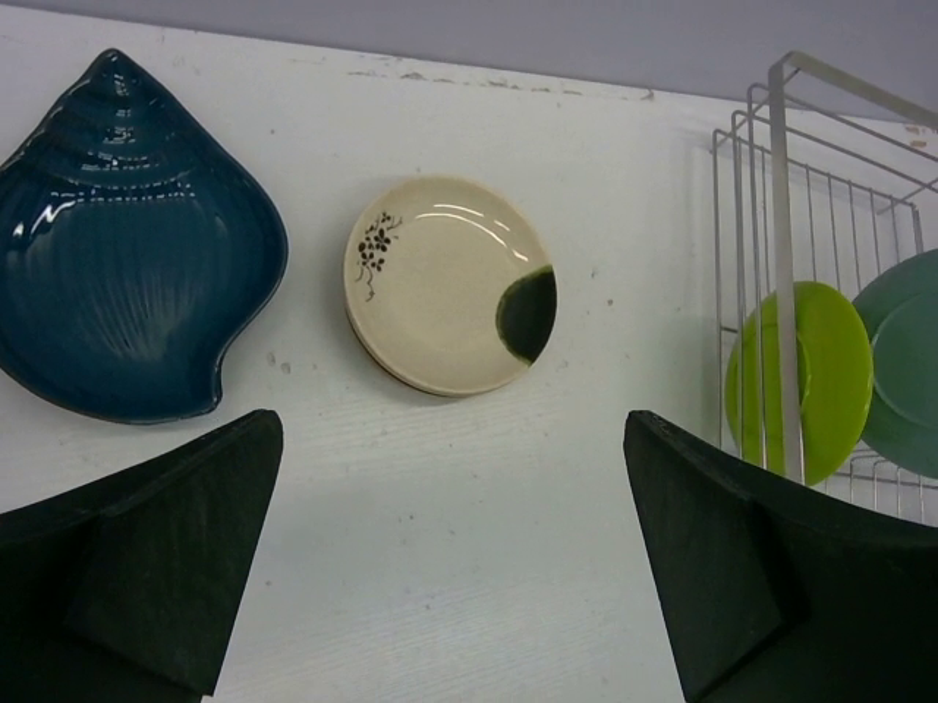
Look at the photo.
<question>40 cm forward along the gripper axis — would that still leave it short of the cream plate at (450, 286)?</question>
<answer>no</answer>
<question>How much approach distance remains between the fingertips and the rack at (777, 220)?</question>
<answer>approx. 26.6 cm</answer>
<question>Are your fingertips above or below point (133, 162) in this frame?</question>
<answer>below</answer>
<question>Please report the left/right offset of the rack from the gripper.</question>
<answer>23.3 cm right</answer>
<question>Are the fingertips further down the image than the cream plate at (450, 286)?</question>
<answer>yes</answer>
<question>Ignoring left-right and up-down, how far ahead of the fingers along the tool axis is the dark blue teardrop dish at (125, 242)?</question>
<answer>approx. 16.8 cm</answer>
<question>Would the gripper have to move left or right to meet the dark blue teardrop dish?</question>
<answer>left</answer>
